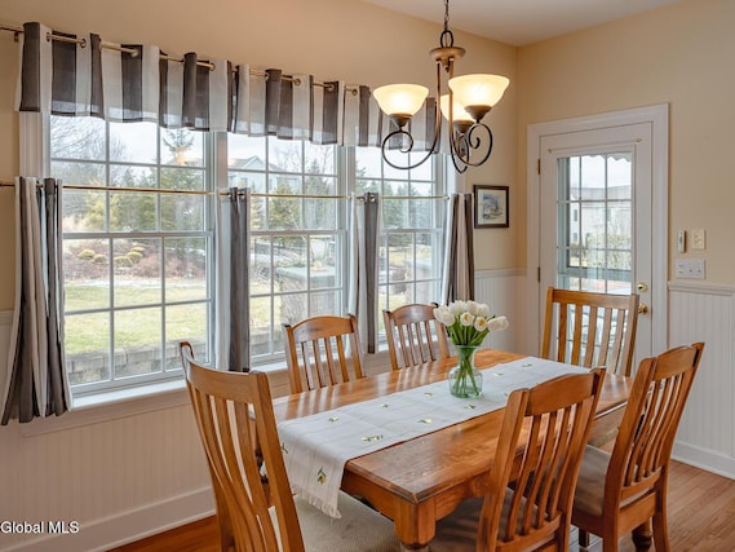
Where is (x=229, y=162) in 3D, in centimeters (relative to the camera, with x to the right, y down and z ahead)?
(-70, -58, 297)

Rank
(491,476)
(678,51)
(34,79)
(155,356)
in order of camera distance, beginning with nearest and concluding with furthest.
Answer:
1. (491,476)
2. (34,79)
3. (155,356)
4. (678,51)

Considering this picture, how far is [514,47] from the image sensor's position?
14.2ft

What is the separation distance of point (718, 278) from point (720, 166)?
0.63 metres

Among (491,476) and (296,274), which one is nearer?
(491,476)

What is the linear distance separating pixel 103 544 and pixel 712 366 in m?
3.33

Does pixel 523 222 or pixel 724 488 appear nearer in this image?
pixel 724 488

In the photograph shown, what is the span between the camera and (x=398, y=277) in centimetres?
378

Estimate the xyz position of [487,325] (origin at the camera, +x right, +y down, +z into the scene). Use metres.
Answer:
(0.44, 0.18, 2.18)

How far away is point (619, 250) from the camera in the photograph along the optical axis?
12.6 ft

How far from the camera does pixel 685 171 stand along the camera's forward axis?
348 cm

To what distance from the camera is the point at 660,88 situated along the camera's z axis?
3.57 m

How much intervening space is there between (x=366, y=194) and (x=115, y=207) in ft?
4.41

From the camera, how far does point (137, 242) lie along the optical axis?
108 inches

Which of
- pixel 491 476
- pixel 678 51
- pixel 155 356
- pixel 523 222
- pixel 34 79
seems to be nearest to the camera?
pixel 491 476

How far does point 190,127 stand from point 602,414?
2.12m

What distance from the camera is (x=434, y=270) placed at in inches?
157

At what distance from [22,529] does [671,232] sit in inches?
145

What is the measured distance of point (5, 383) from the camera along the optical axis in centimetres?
234

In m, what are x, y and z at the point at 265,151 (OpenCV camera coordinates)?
(-0.54, -0.66, 3.12)

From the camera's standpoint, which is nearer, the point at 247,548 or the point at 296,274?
the point at 247,548

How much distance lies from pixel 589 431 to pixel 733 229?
219cm

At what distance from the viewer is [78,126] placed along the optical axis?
2.56m
